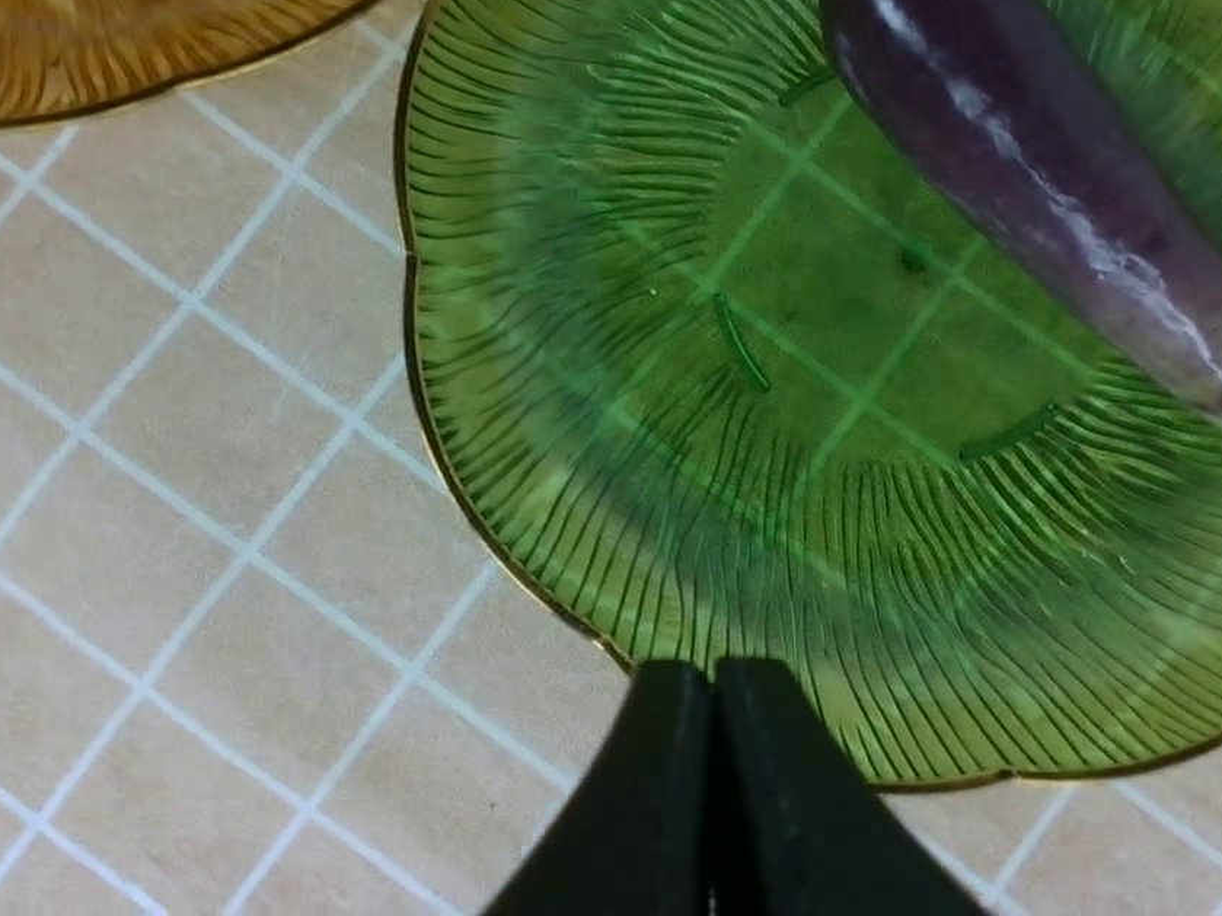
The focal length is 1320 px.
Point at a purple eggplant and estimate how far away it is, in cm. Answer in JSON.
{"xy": [1061, 188], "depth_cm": 29.2}
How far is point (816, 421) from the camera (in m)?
0.327
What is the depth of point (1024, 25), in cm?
29.2
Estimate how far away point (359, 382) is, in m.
0.319
